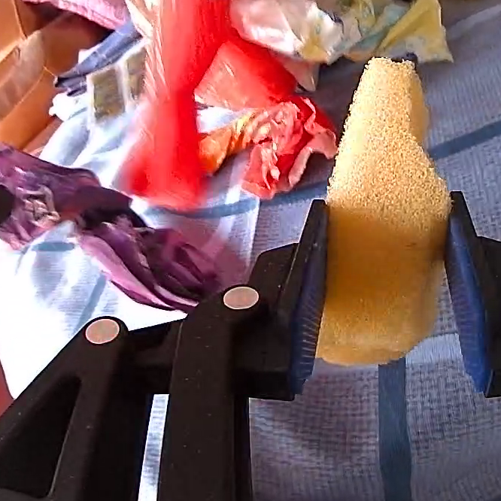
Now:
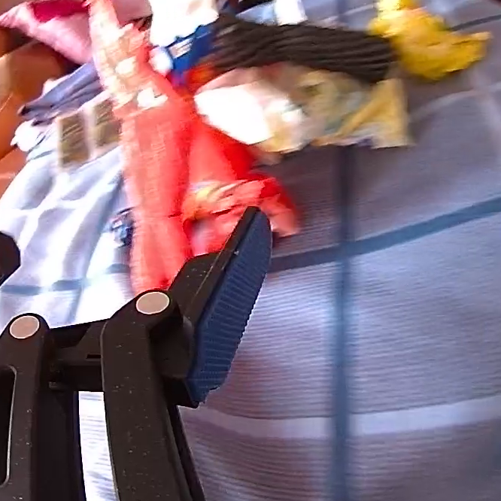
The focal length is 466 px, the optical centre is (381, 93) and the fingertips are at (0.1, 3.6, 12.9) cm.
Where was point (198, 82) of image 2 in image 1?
[228, 3]
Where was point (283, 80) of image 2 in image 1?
out of view
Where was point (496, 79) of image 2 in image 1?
out of view
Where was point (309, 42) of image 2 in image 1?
out of view
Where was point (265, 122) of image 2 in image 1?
[300, 31]
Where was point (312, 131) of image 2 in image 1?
[350, 43]
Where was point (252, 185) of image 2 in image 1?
[290, 107]
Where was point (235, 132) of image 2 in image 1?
[269, 46]
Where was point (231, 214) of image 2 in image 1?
[270, 141]
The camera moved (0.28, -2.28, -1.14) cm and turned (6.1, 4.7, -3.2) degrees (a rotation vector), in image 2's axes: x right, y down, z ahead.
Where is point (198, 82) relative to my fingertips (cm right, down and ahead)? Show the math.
Same point in image 1: (228, 3)
Lens distortion: too large to triangulate
Estimated depth ≈ 30.5 cm
Right of the camera ≈ -12.7 cm
Down from the camera ≈ -0.8 cm
From the fingertips = (right, down, depth) − fingertips = (-12.7, -0.8, 30.5) − (0.1, 3.6, 12.9) = (-12.8, -4.4, 17.6) cm
Is that point where the fingertips would close? no
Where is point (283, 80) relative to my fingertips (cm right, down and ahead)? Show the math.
Same point in image 1: out of view, so can't triangulate
Estimated depth ≈ 26.5 cm
Right of the camera = (x − centre x) × depth / focal length = (283 − 381) × 26.5 / 466 = -5.6 cm
Down from the camera = (y − centre y) × depth / focal length = (80 − 93) × 26.5 / 466 = -0.7 cm
From the fingertips = (right, down, depth) − fingertips = (-5.6, -0.7, 26.5) − (0.1, 3.6, 12.9) = (-5.7, -4.3, 13.6) cm
Is that point where the fingertips would close? no
